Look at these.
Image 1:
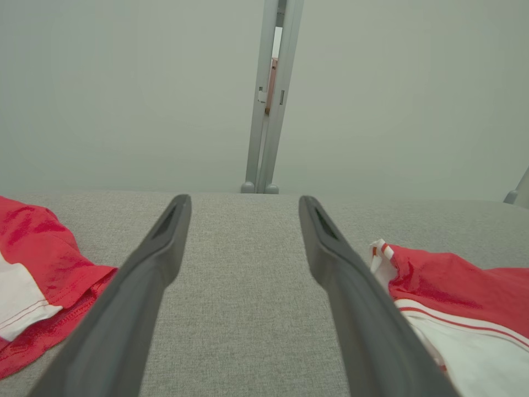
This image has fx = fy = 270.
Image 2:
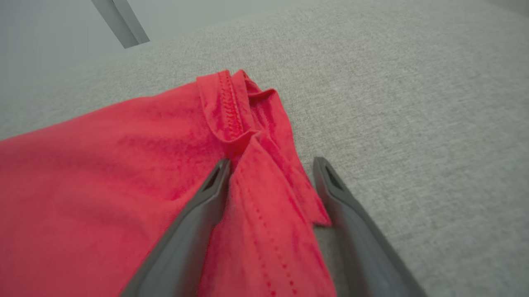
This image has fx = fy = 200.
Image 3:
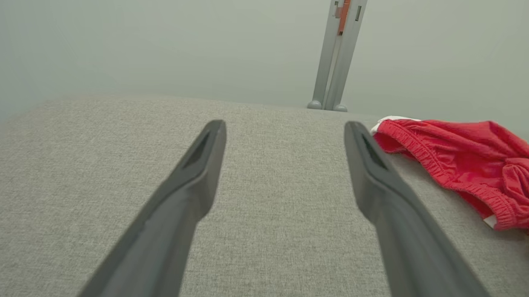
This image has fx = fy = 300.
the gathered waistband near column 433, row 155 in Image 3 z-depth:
31.7 cm
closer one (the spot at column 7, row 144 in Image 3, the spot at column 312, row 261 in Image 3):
the spot at column 312, row 261 in Image 3
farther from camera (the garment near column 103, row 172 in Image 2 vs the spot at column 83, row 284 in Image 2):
the garment near column 103, row 172 in Image 2
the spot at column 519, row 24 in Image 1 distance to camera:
72.2 cm
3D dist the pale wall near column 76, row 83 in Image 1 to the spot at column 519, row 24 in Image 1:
112.7 cm
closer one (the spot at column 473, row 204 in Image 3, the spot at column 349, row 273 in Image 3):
the spot at column 349, row 273 in Image 3
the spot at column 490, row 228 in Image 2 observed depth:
7.2 cm
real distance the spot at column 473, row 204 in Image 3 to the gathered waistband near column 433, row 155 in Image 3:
6.0 cm
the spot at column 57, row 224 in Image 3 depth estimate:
24.9 cm
